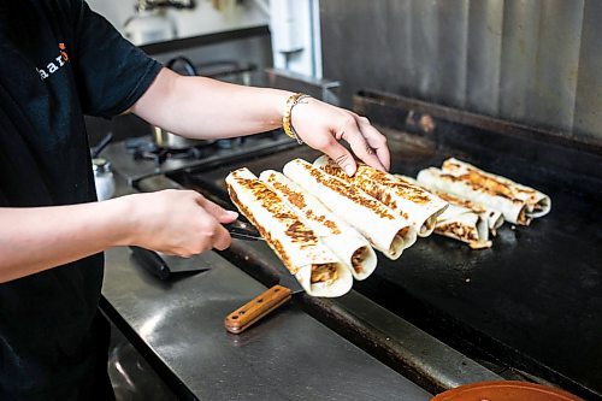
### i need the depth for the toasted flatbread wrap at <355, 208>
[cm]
approx. 135.5 centimeters

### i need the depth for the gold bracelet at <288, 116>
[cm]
approx. 141.5 centimeters

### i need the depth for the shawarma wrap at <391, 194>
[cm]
approx. 137.1 centimeters

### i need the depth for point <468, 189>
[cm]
approx. 176.6 centimeters

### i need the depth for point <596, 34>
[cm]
approx. 168.3 centimeters

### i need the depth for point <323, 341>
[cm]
approx. 136.3 centimeters

